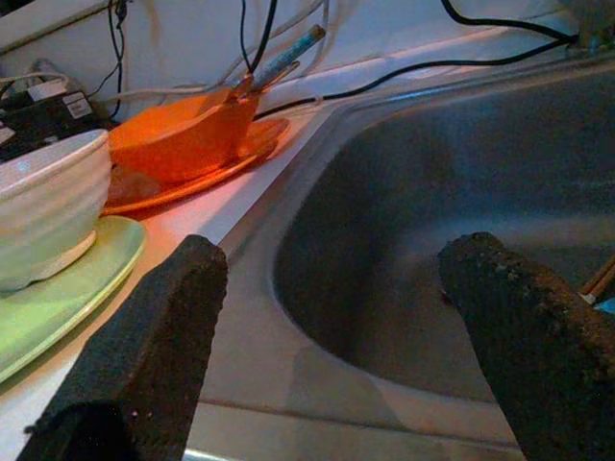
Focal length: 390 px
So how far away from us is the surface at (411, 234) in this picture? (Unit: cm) 43.4
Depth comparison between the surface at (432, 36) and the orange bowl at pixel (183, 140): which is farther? surface at (432, 36)
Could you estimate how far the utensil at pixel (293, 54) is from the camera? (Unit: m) 0.325
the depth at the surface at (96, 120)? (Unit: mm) 659
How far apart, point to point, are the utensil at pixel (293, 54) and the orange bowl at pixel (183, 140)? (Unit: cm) 12.0
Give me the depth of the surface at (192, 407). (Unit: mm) 77
